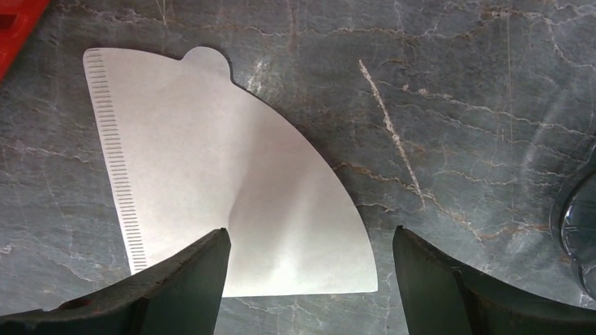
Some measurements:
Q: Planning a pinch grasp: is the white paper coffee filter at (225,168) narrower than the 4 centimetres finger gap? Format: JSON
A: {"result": false}
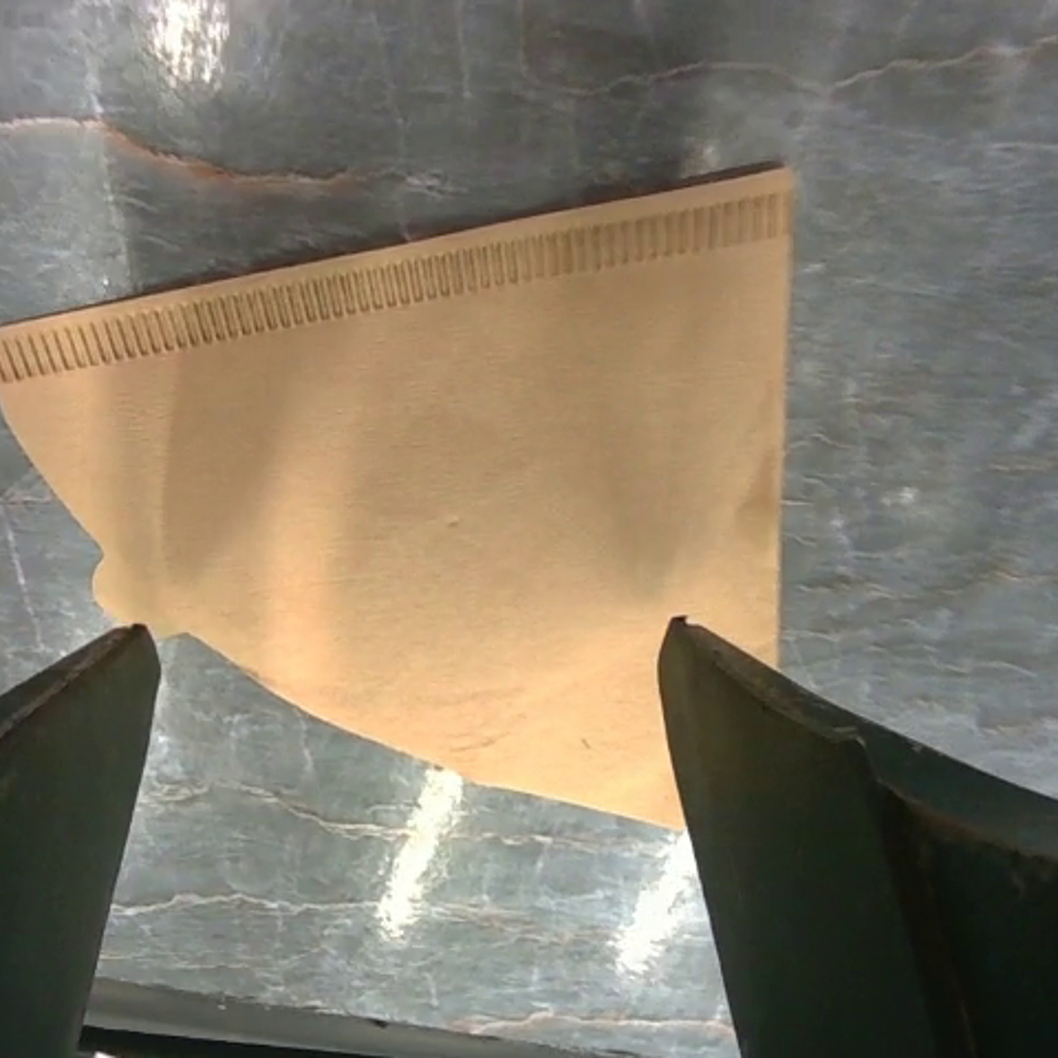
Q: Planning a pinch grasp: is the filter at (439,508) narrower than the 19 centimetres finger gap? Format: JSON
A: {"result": true}
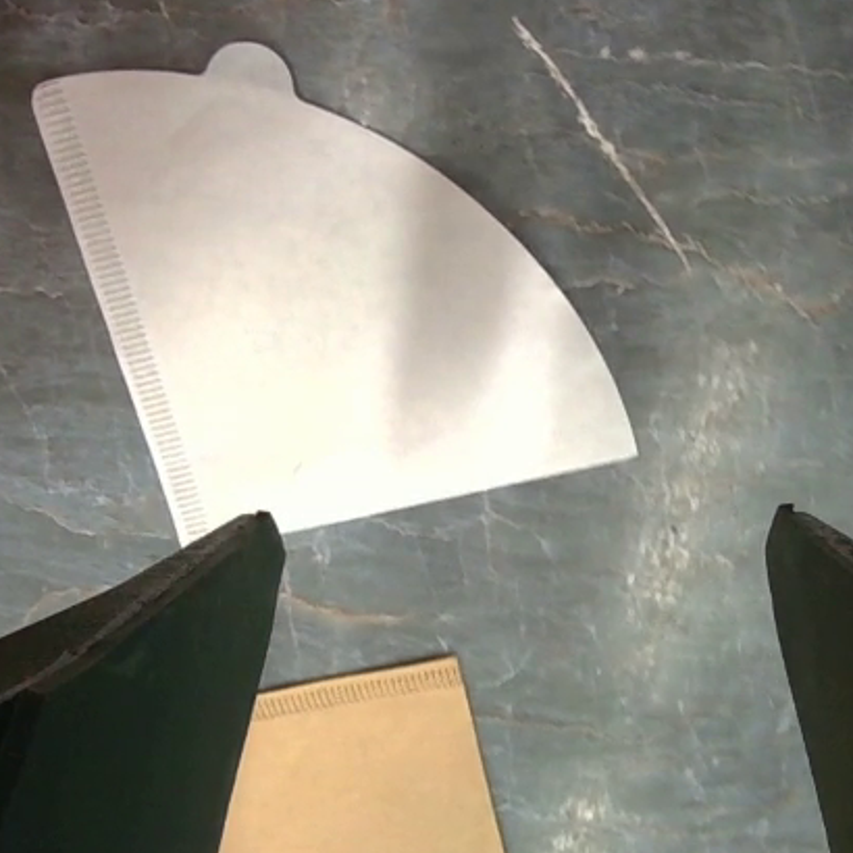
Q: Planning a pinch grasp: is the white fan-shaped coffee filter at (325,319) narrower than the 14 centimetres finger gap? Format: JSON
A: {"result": true}
